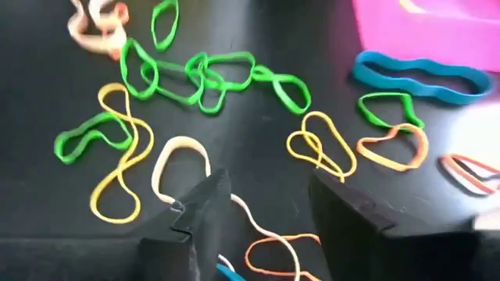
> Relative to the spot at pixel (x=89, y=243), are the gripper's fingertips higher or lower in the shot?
higher
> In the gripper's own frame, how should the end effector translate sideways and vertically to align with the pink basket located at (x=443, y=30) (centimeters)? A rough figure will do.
right 19 cm / up 7 cm
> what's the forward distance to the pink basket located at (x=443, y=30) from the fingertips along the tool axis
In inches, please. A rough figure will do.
7 in
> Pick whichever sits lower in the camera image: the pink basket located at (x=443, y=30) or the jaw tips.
the jaw tips
